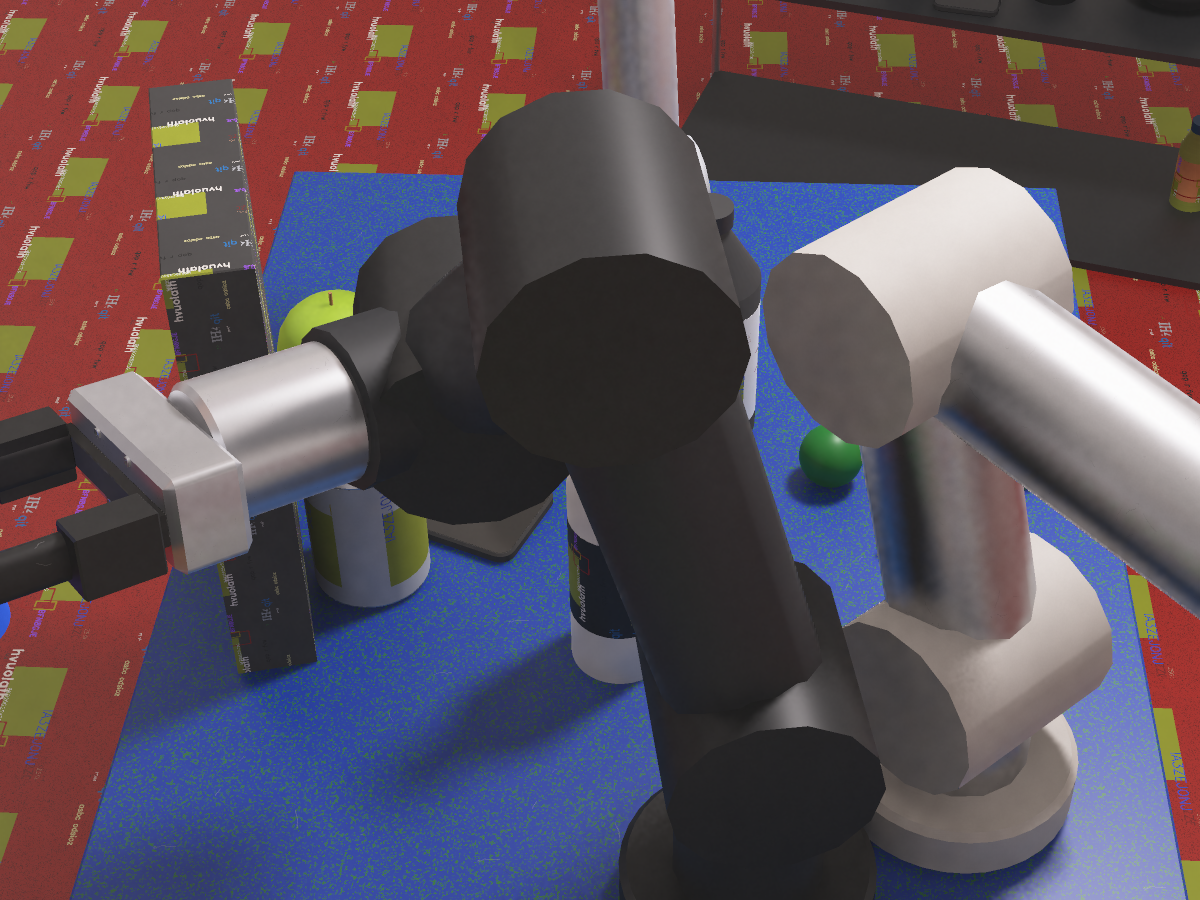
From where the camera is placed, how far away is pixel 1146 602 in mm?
2120

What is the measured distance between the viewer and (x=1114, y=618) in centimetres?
126.5

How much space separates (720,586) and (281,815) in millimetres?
388

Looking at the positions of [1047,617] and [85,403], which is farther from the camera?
[1047,617]

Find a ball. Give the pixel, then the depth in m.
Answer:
(829, 458), 1.330 m

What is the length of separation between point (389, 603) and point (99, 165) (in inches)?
65.21

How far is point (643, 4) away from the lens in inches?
50.66

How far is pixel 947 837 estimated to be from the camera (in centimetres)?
110.1

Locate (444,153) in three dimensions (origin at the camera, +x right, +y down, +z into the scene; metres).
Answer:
(-0.213, -0.406, 2.772)

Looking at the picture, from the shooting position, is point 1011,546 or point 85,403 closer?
point 85,403

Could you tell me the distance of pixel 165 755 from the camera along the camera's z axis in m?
1.194

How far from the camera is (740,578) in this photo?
0.891 metres

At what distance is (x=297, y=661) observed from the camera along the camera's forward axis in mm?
1243

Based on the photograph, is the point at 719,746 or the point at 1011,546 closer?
the point at 719,746

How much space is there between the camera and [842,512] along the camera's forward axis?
4.398 ft

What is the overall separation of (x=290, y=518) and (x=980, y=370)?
1.391 ft

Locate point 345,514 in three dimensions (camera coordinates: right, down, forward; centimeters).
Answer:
(-15.4, 3.9, 122.3)

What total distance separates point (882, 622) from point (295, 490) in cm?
32.2
